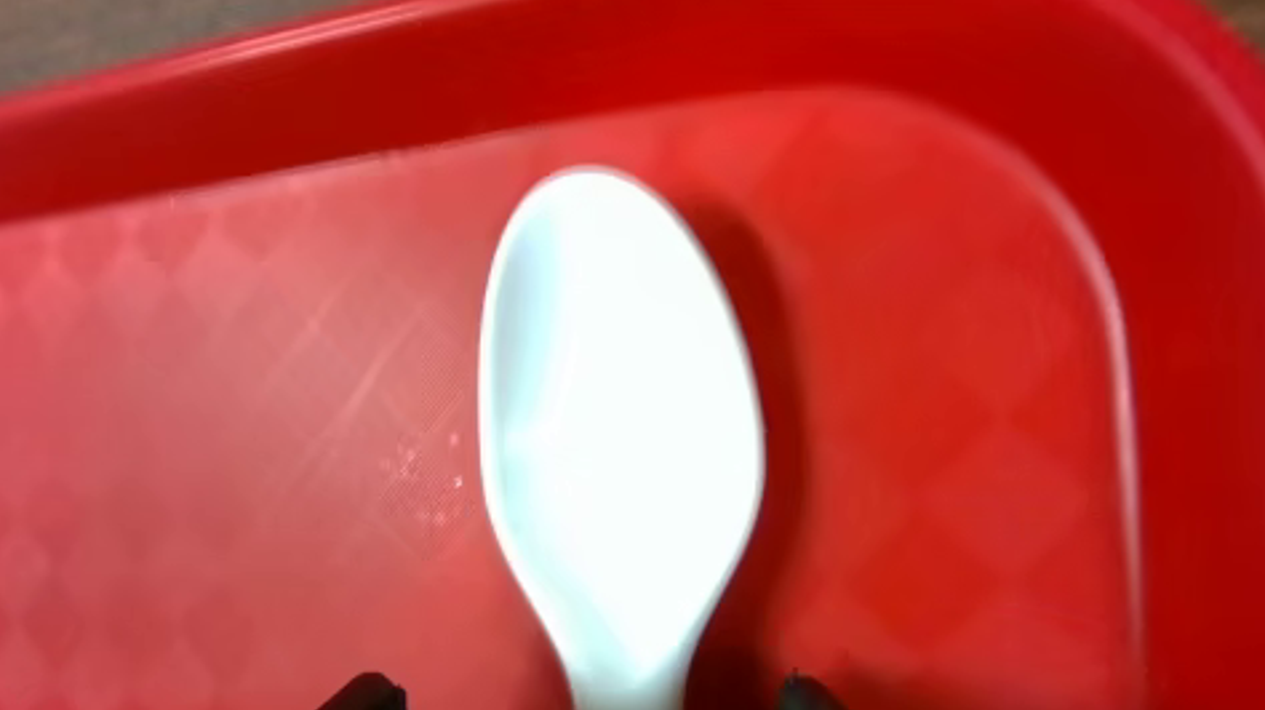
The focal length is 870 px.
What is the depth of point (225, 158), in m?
0.128
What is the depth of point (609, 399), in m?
0.099
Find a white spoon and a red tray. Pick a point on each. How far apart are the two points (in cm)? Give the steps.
White spoon: at (620, 455), depth: about 9.8 cm
Red tray: at (57, 401), depth: about 14.2 cm
Offset across the image: about 9.1 cm
Depth offset = 14.2 - 9.8 = 4.4 cm
Total distance = sqrt(offset across the image^2 + depth offset^2) = sqrt(9.1^2 + 4.4^2) = 10.1 cm
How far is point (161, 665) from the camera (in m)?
0.132
